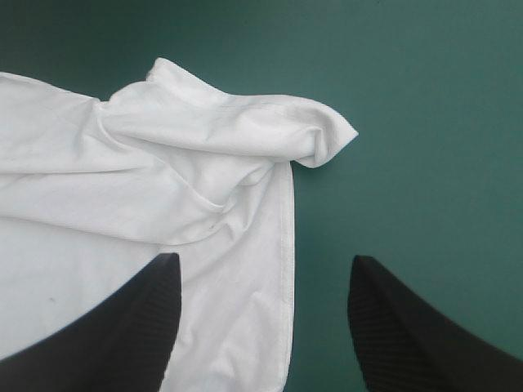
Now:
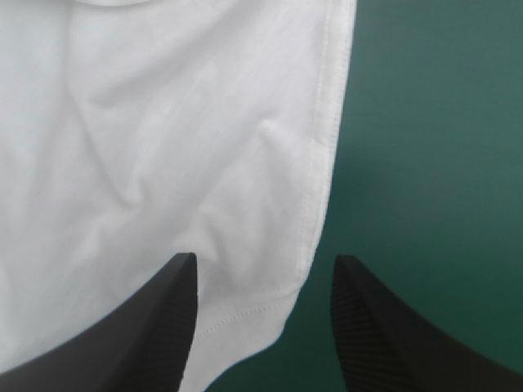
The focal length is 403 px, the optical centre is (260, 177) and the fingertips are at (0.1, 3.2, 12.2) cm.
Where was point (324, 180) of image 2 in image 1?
[289, 323]
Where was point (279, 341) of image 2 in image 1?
out of view
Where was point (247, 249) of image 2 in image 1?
[250, 367]
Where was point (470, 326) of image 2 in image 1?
out of view
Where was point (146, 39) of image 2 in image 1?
[196, 260]
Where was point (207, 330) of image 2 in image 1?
out of view
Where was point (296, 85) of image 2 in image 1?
[269, 273]
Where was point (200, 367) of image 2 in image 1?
out of view
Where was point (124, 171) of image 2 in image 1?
[183, 323]
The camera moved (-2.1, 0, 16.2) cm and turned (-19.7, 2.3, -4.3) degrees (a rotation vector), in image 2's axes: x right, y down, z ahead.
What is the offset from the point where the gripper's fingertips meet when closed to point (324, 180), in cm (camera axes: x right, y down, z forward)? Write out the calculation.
Match in image 1: (289, 323)
Lens distortion: small
With the camera's turn undone = (289, 323) rotated by (19.7, -2.3, 4.3) degrees = (266, 180)
Disparity in x = 266 - 324 = -58 px
Pixels from centre = 266 - 260 = 6 px
Depth = (focal length * move right - pixels from centre * move ahead) / disparity = (403 * (-2.1) - 6 * 16.2) / (-58) = (-846.3 - 97.2) / (-58) = -943.5 / (-58) = 16.3 cm
Right of the camera = (x - centre x) * depth / focal length = (324 - 260) * 16.3 / 403 = 2.6 cm
Down from the camera = (y - centre y) * depth / focal length = (180 - 177) * 16.3 / 403 = 0.1 cm
Offset = (right, down, depth) - fingertips = (2.6, 0.1, 16.3) - (0.1, 3.2, 12.2) = (2.5, -3.1, 4.1) cm
If I closed now, would that point be between the fingertips? no
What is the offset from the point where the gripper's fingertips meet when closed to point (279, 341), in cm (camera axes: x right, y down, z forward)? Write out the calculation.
Match in image 1: out of view, so can't triangulate
Estimated depth ~ 17.8 cm
Right of the camera = (x - centre x) * depth / focal length = (279 - 260) * 17.8 / 403 = 0.8 cm
Down from the camera = (y - centre y) * depth / focal length = (341 - 177) * 17.8 / 403 = 7.2 cm
Offset = (right, down, depth) - fingertips = (0.8, 7.2, 17.8) - (0.1, 3.2, 12.2) = (0.7, 4.0, 5.6) cm
If I closed now, would that point be between the fingertips? no
